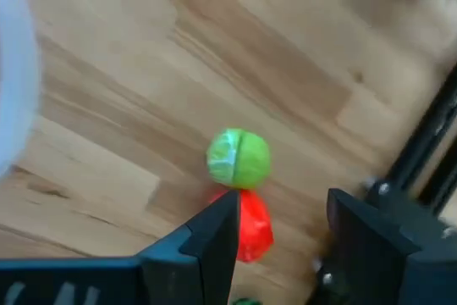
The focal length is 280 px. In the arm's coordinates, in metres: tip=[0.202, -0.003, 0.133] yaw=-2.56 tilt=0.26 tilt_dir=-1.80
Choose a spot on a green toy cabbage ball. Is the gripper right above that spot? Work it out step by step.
Green toy cabbage ball: pixel (238, 152)
Going straight down, the gripper lands at: (249, 151)
Offset right in the image ≈ -0.009 m
Offset up in the image ≈ 0.000 m
Image right, in the arm's axes = (cos(yaw), sin(yaw)) = (cos(-2.56), sin(-2.56)) = (-0.836, -0.549)
Image up, in the arm's axes = (-sin(yaw), cos(yaw)) = (0.549, -0.836)
Move = offset right * image right + offset up * image up = -0.009 * (-0.836, -0.549) + 0.000 * (0.549, -0.836) = (0.008, 0.005) m
Goal = tip + move = (0.202, -0.003) + (0.008, 0.005) = (0.210, 0.002) m
Length of the move = sqrt(0.008^2 + 0.005^2) = 0.009 m
Lined up (within 0.02 m)? 0.009 < 0.02, so yes
